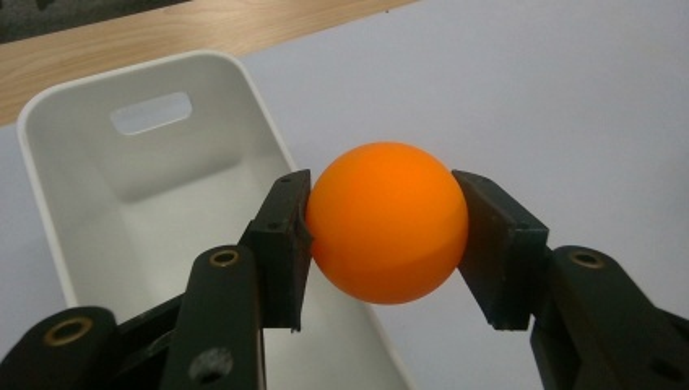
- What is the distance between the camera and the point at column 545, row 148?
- Maybe 31.2cm.
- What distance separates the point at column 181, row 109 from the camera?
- Roughly 27.5cm from the viewpoint.
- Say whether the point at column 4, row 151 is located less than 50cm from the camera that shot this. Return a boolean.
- true
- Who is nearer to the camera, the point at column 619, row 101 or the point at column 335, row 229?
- It looks like the point at column 335, row 229 is nearer.
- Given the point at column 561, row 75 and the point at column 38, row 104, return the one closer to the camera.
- The point at column 38, row 104.
